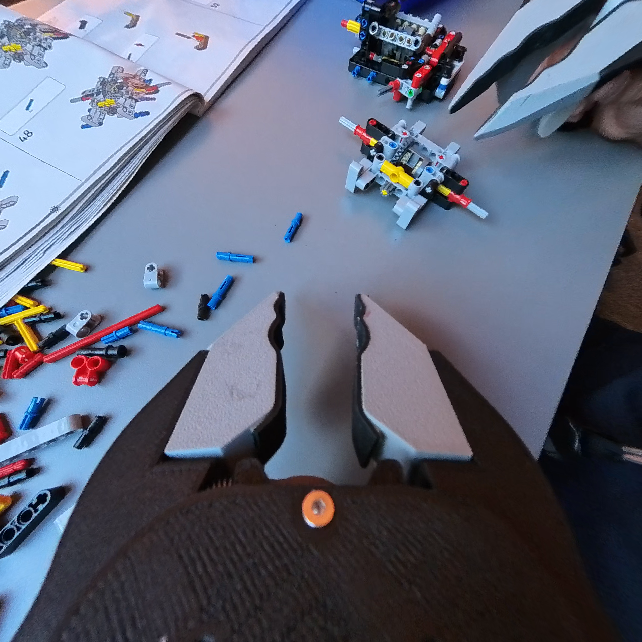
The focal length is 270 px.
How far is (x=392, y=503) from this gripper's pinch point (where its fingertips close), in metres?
0.114

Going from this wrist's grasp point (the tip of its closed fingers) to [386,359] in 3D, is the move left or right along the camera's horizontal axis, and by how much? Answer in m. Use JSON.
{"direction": "right", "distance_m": 0.022}

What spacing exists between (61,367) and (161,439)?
135 mm

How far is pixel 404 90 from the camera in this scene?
237mm

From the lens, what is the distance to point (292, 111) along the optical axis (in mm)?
238

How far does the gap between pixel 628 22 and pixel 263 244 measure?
0.805 ft

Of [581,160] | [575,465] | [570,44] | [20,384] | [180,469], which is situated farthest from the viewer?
[581,160]

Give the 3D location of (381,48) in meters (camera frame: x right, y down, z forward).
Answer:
(0.057, -0.259, 0.256)

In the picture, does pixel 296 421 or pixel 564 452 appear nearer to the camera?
pixel 296 421

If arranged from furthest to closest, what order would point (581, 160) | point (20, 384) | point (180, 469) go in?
point (581, 160) → point (20, 384) → point (180, 469)

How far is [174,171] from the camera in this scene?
205 millimetres

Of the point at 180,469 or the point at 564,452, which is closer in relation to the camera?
the point at 180,469

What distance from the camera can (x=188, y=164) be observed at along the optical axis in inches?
8.19

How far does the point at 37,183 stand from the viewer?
0.590ft

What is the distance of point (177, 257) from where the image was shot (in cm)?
17.9

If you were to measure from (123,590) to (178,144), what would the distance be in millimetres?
264

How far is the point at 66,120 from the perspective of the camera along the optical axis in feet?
0.647

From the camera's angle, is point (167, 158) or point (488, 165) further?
point (488, 165)

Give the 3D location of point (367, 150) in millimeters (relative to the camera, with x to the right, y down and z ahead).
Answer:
(36, -132, 208)

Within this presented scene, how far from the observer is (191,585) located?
0.041 m

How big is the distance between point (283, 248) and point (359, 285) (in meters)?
0.059

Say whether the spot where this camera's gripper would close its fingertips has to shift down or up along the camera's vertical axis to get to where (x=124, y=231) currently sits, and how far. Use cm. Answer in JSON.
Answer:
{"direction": "up", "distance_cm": 4.6}

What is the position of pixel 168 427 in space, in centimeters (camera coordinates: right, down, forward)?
(-3.9, 2.7, 6.8)

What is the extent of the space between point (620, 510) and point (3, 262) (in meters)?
0.386

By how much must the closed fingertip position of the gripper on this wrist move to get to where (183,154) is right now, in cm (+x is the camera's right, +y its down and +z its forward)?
(-10.8, -11.5, 5.9)

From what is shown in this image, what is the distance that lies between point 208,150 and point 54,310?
0.156m

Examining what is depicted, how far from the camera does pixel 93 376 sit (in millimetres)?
143
